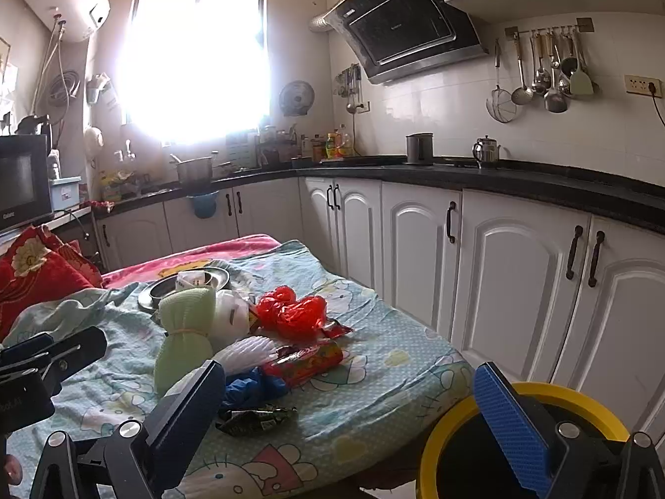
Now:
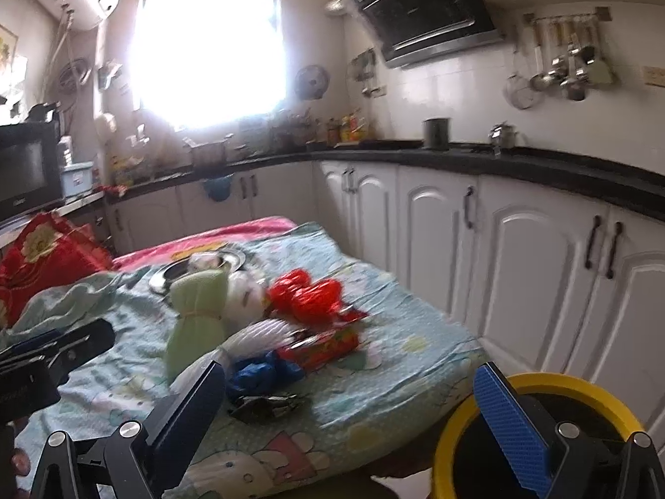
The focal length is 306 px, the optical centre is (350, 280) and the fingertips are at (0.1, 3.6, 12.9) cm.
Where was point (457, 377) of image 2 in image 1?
[439, 389]
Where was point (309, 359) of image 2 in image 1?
[294, 375]
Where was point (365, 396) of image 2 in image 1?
[349, 409]
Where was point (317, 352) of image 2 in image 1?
[301, 368]
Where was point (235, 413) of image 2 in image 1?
[223, 427]
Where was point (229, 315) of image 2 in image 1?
[215, 332]
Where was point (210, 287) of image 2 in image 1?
[197, 304]
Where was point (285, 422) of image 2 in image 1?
[272, 435]
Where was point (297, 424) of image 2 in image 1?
[283, 437]
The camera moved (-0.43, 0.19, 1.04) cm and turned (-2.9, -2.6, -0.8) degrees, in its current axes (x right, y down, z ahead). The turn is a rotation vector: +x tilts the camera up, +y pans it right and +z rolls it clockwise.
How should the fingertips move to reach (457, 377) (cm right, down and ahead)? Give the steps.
Same point in image 1: (439, 389)
Lens distortion: small
Without the rotation = (439, 389) rotated by (2.9, 2.6, 0.8) degrees = (451, 375)
Shift in x = 451 - 457 = -6 px, too small to triangulate
Depth by eye ≈ 29.9 cm
Right of the camera ≈ 11.4 cm
Down from the camera ≈ 10.3 cm
From the fingertips = (right, down, depth) - fingertips = (11.4, 10.3, 29.9) - (0.1, 3.6, 12.9) = (11.3, 6.7, 17.0) cm
Would the fingertips close on that exact spot? no
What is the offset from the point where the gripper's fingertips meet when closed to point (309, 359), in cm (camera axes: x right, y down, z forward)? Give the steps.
Same point in image 1: (294, 375)
Lens distortion: small
Without the rotation = (294, 375) rotated by (2.9, 2.6, 0.8) degrees = (308, 357)
Shift in y = 357 - 359 = -2 px, too small to triangulate
Depth by eye ≈ 30.7 cm
Right of the camera ≈ -4.3 cm
Down from the camera ≈ 8.2 cm
From the fingertips = (right, down, depth) - fingertips = (-4.3, 8.2, 30.7) - (0.1, 3.6, 12.9) = (-4.4, 4.6, 17.8) cm
Would the fingertips close on that exact spot? no
